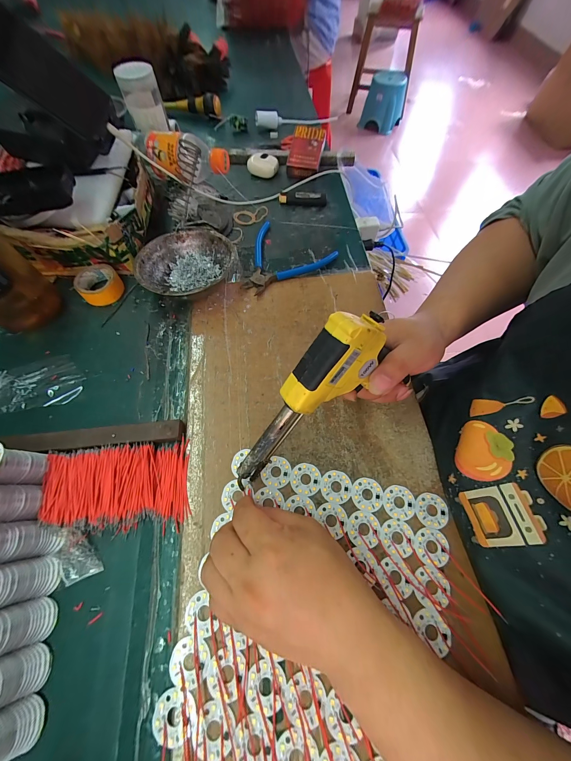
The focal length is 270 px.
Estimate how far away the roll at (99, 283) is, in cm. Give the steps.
Opposite edges: (73, 285), (124, 285)
Actual span across the line of sight ≈ 7.0 cm
Span in pixels = 124 - 73 = 51 px
Distance = focal length · actual span / span in pixels = 270 · 7.0 / 51 = 37.1 cm
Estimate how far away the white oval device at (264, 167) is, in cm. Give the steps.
Opposite edges: (246, 165), (279, 165)
Actual span across the line of sight ≈ 5.8 cm
Span in pixels = 279 - 246 = 33 px
Distance = focal length · actual span / span in pixels = 270 · 5.8 / 33 = 47.5 cm
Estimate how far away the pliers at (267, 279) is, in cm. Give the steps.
Opposite edges: (259, 229), (334, 261)
Actual span across the line of sight ≈ 12.1 cm
Span in pixels = √((334 - 259)² + (261 - 229)²) = 82 px
Distance = focal length · actual span / span in pixels = 270 · 12.1 / 82 = 39.8 cm
